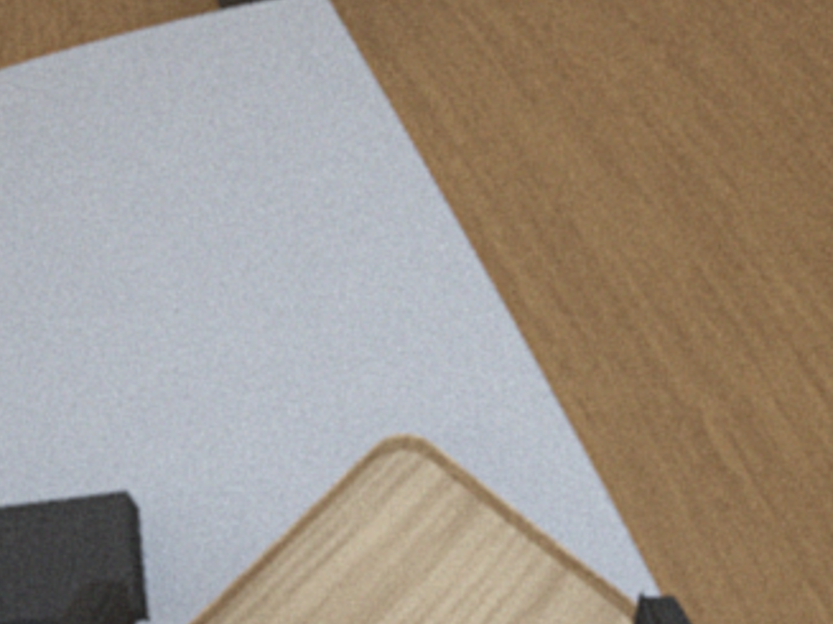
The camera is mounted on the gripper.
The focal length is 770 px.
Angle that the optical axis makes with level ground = 55°
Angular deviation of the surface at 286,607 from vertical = 90°
